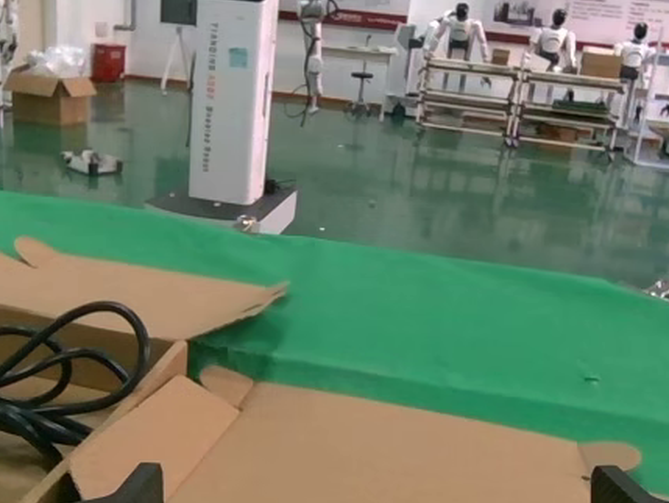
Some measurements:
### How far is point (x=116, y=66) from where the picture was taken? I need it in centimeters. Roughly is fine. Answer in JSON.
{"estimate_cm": 673}

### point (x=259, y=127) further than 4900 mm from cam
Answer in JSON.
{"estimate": false}

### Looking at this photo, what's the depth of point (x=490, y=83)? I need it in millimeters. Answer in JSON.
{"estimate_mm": 6104}

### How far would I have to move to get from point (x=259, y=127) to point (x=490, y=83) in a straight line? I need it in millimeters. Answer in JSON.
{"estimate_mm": 4096}

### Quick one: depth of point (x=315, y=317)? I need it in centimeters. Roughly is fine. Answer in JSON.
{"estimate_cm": 59}

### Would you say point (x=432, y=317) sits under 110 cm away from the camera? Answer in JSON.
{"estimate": true}

